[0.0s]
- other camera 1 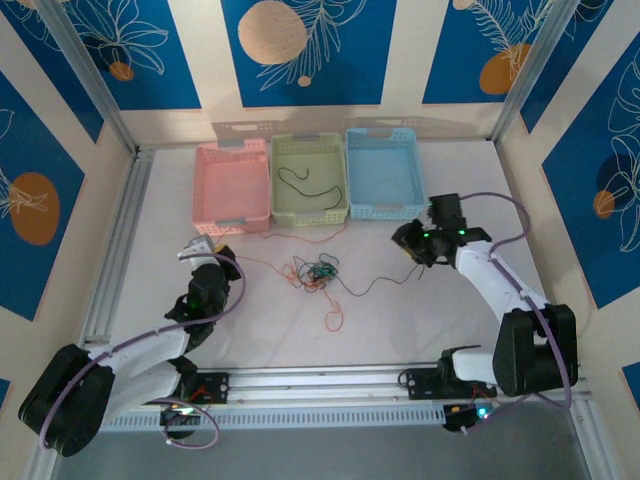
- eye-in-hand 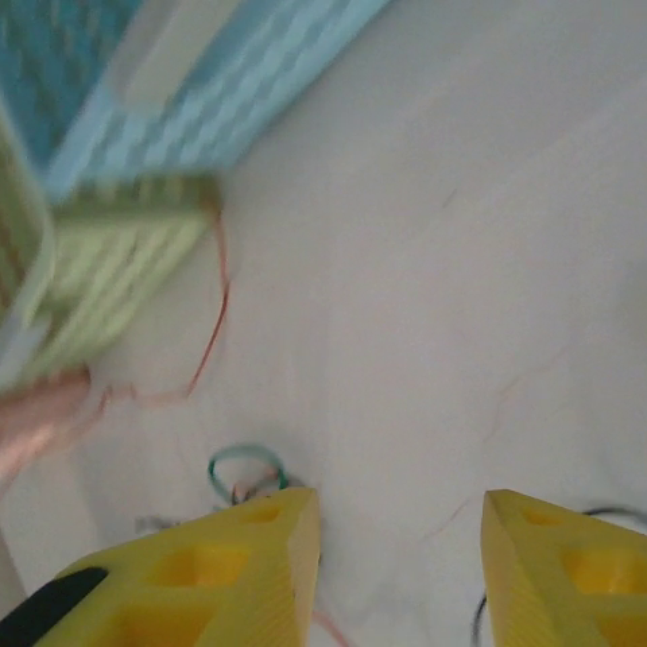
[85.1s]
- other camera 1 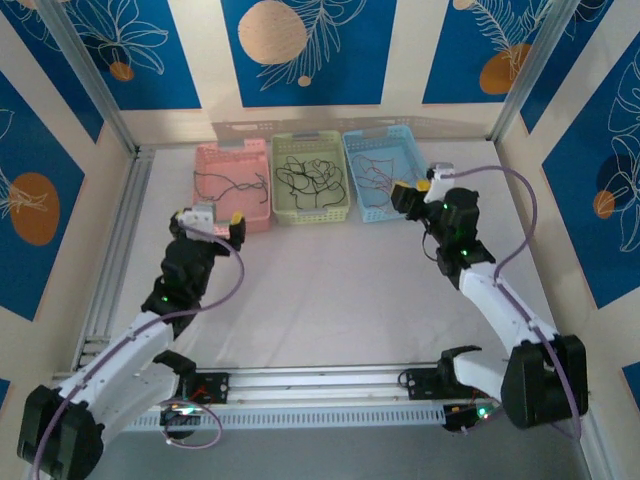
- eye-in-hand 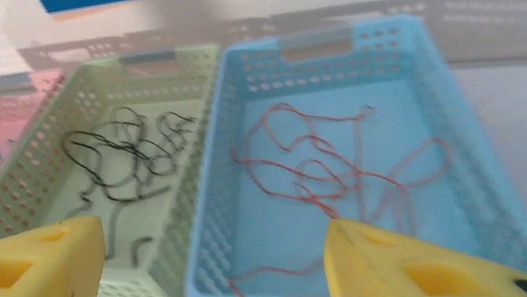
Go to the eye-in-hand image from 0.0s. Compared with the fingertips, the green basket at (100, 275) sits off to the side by 14.1 cm left.
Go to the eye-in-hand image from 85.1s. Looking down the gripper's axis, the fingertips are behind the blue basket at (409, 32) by 31.9 cm.
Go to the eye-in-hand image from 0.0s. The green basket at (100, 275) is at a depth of 24.7 cm.
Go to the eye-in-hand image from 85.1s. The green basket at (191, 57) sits 40.0 cm from the gripper's fingertips.
